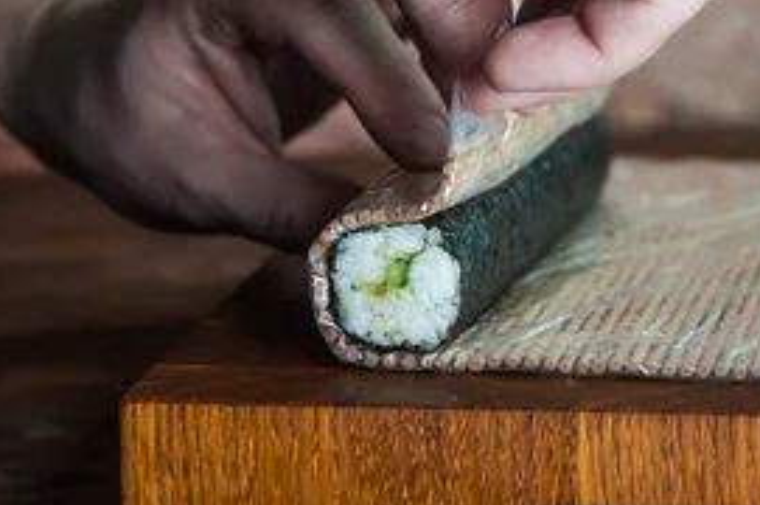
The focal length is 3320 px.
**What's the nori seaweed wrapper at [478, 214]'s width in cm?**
3.6 cm

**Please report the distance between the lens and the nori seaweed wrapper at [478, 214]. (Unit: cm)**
88.2 cm

